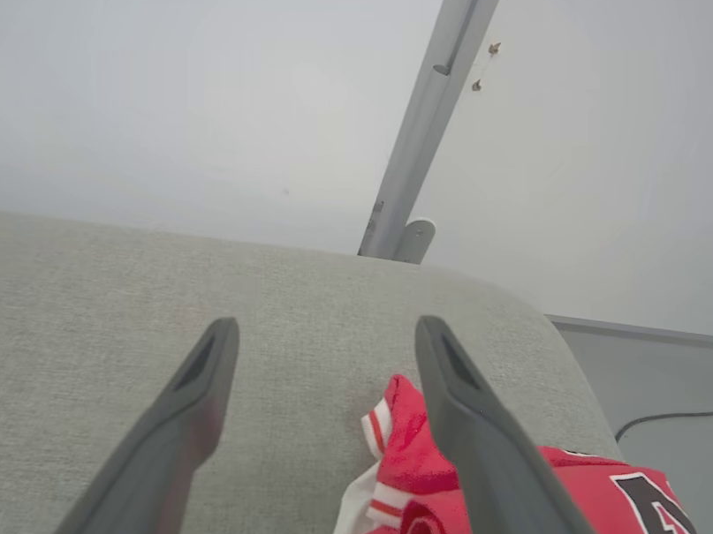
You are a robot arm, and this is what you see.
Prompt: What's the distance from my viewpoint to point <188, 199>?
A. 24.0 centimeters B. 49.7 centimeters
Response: B

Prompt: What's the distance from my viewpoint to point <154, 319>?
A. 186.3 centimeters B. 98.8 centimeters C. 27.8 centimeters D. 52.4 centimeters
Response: C

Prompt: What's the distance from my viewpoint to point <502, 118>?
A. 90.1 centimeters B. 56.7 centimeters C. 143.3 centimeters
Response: B

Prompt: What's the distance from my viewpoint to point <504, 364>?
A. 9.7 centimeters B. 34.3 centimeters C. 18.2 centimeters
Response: B

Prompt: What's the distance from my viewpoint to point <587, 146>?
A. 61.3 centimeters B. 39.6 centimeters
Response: A

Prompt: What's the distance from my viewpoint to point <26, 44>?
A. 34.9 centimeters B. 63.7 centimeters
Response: A

